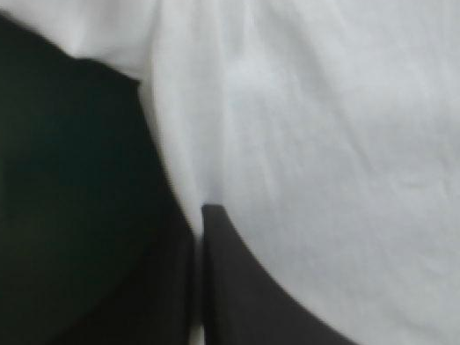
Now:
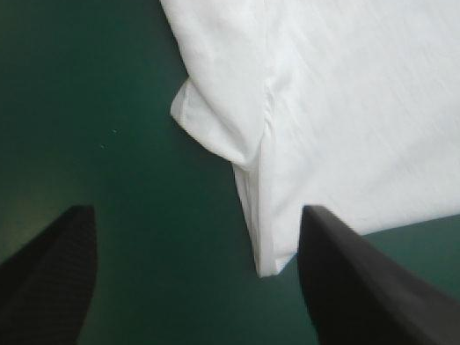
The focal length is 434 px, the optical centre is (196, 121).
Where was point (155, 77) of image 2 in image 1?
out of view
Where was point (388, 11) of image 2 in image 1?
out of view
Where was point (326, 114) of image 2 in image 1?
out of view
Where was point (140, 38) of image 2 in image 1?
out of view
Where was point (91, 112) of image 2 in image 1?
out of view
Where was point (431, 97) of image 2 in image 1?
out of view
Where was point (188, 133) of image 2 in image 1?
out of view
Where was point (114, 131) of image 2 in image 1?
out of view
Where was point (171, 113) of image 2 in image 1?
out of view
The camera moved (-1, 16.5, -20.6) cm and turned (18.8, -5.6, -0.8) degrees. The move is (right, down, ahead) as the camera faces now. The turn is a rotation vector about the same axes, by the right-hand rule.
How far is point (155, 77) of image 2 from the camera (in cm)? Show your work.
Same point in image 1: out of view, so can't triangulate
Estimated depth ≈ 30.1 cm
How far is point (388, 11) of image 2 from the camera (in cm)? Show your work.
Same point in image 1: out of view, so can't triangulate
Estimated depth ≈ 29.3 cm
